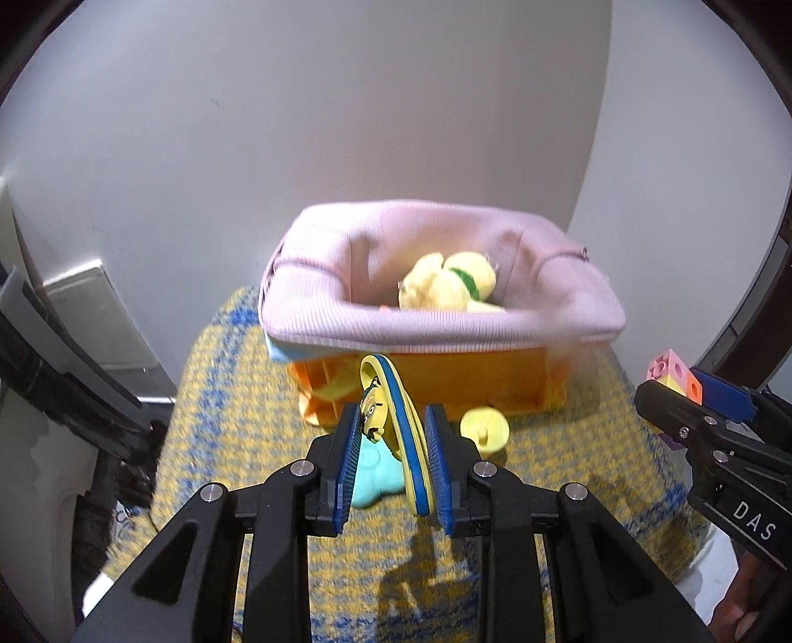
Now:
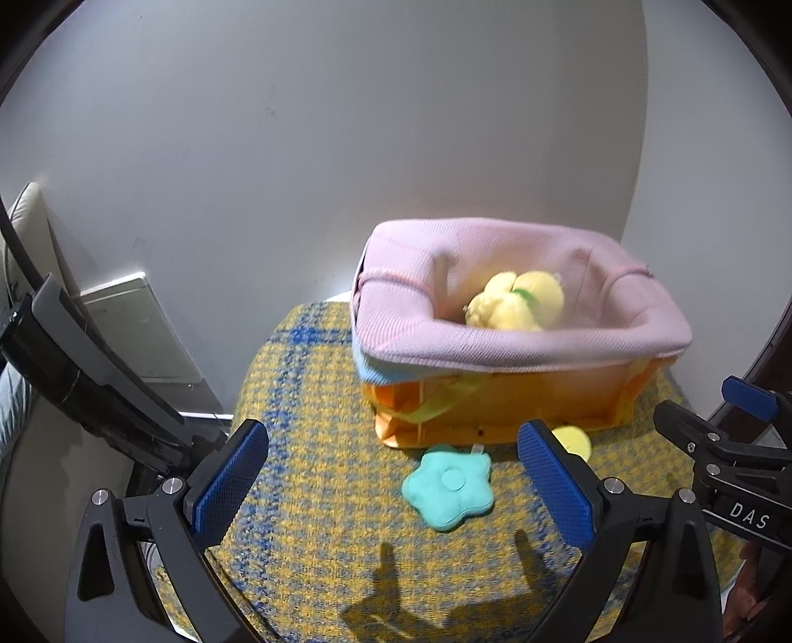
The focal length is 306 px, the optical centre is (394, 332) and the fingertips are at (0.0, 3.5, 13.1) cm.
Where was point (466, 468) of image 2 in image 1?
[380, 446]
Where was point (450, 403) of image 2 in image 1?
[356, 382]
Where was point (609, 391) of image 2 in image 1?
[535, 374]
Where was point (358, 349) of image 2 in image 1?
[265, 330]
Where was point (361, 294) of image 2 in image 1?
[272, 276]
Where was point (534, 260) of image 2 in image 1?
[463, 242]
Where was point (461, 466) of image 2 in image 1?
[375, 444]
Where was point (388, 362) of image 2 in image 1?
[286, 342]
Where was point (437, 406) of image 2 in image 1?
[344, 384]
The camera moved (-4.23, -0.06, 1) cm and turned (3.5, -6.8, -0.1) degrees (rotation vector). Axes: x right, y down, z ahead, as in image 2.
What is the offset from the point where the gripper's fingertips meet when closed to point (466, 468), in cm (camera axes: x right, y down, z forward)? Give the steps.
Match in image 1: (380, 446)
Lens distortion: too large to triangulate
Depth by eye ≈ 23.6 cm
Right of the camera ≈ 6.1 cm
Down from the camera ≈ 11.5 cm
Offset = (right, down, depth) − fingertips = (6.1, 11.5, 23.6) − (0.0, 3.5, 13.1) = (6.1, 8.0, 10.5) cm
Between the fingers? no
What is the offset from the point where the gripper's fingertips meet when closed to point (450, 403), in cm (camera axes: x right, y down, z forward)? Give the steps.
Match in image 1: (356, 382)
Lens distortion: small
Corrected for the turn = (356, 382) rotated by (-3.5, 6.8, 0.1) degrees = (392, 401)
Shift in x = 392 − 450 = -58 px
Pixels from centre = 392 − 394 = -2 px
Depth = (focal length × move right − pixels from centre × move ahead) ÷ shift = (306 × (-4.23) − (-2) × 1) ÷ (-58) = (-1294.38 − (-2)) ÷ (-58) = -1292.38 ÷ (-58) = 22.3 cm
Right of the camera ≈ 4.2 cm
Down from the camera ≈ 5.3 cm
Offset = (right, down, depth) − fingertips = (4.2, 5.3, 22.3) − (0.0, 3.5, 13.1) = (4.2, 1.8, 9.2) cm
Between the fingers? no
